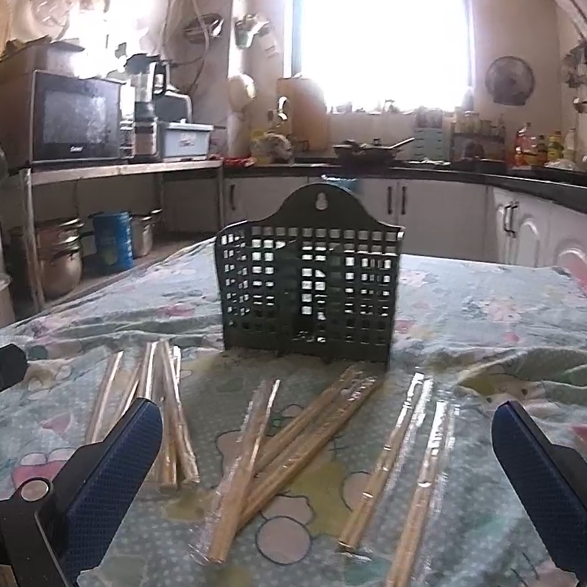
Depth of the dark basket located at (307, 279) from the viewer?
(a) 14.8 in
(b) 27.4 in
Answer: a
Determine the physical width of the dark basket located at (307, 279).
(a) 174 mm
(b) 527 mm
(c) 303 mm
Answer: a
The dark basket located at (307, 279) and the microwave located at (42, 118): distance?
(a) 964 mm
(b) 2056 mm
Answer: a
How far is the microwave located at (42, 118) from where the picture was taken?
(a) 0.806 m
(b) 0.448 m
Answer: a
